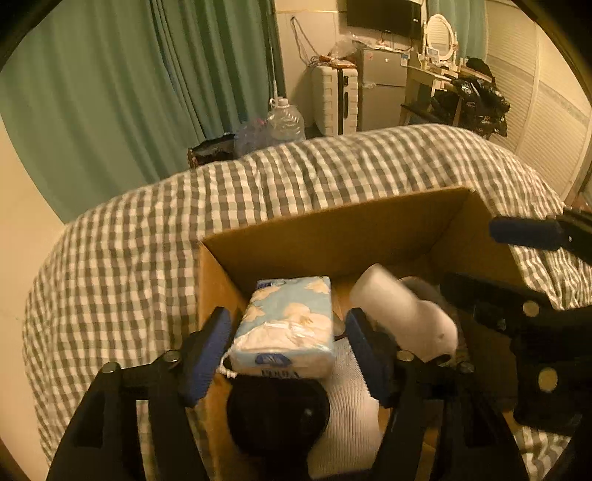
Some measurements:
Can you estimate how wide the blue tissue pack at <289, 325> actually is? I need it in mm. The blue tissue pack at <289, 325>: about 51 millimetres.
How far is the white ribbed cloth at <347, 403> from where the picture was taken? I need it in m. About 0.121 metres from the camera.
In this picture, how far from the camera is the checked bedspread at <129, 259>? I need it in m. Maybe 0.206 metres.
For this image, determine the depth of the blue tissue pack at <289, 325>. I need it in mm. I'd estimate 113 millimetres.
